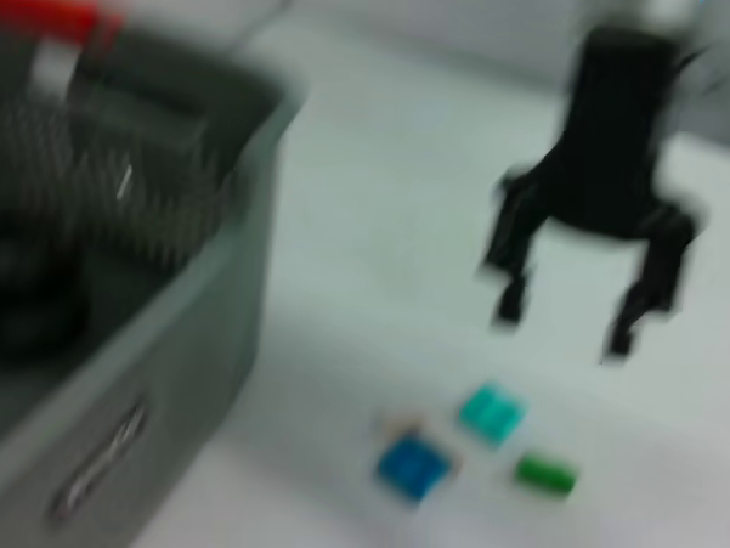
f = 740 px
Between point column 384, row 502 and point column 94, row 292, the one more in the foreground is point column 384, row 502.
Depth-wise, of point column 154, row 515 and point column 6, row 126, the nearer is point column 154, row 515.
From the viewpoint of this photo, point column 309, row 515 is 38.6 cm away.
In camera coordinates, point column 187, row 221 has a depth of 45.8 cm.
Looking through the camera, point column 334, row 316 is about 49.2 cm away.
